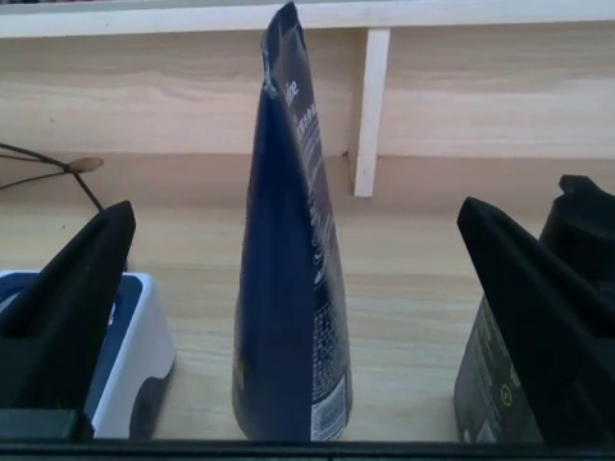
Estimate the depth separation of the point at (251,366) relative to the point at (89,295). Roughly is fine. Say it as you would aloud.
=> six centimetres
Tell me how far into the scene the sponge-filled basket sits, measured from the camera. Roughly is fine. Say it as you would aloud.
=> not in the image
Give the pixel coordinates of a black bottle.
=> (611,237)
